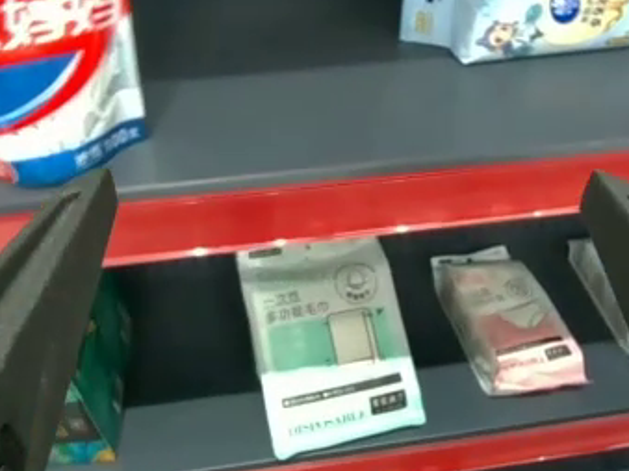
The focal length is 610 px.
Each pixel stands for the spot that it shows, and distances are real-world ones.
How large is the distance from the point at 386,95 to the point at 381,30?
0.11m

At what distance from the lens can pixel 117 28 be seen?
1.182 feet

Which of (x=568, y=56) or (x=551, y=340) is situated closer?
(x=568, y=56)

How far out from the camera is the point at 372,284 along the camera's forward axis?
71.5cm

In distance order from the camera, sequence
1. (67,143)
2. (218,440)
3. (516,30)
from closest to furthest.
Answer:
(67,143), (516,30), (218,440)

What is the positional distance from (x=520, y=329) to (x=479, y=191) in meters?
0.41

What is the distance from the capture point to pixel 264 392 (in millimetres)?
665

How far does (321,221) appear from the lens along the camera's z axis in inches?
15.28

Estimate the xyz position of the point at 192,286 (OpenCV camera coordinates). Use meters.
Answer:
(-0.165, 0.069, 0.828)

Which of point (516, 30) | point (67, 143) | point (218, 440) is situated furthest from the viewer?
point (218, 440)

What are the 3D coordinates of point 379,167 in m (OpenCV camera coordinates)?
(0.041, -0.042, 0.387)

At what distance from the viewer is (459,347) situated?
77.9cm

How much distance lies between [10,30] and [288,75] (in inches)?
8.16

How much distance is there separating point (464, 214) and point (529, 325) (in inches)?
16.40

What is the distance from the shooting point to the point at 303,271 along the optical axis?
71.0cm

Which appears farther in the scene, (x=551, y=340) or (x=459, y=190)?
(x=551, y=340)

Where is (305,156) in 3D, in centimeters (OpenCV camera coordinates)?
(-0.6, -5.0, 39.4)

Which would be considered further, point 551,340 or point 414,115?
point 551,340

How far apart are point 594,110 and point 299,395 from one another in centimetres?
41.0

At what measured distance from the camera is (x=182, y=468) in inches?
26.19

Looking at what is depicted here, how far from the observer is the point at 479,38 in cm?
47.1

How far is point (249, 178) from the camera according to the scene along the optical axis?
14.86 inches

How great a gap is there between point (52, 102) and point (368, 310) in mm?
445
